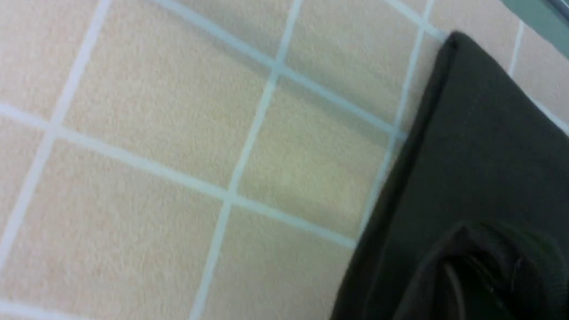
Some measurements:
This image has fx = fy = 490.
Which is farther out, the surface at (93, 114) or the surface at (301, 190)?
Answer:
the surface at (301, 190)
Can you tell if the surface at (389, 53) is more than 0.09m away from the camera? Return a boolean.
Answer:
true
Give me the depth of the surface at (146, 63).
Answer:
0.139m
The surface at (502, 22) is how far from the camera?
Answer:
0.209m
From this vantage point, how far off is the surface at (155, 270)?
Answer:
0.135m
Could you work out the distance between the surface at (146, 63) and the surface at (93, 114)?
Answer:
0.020m
I'm checking: the surface at (362, 59) further than 0.077m from the camera? Return a boolean.
Answer:
true
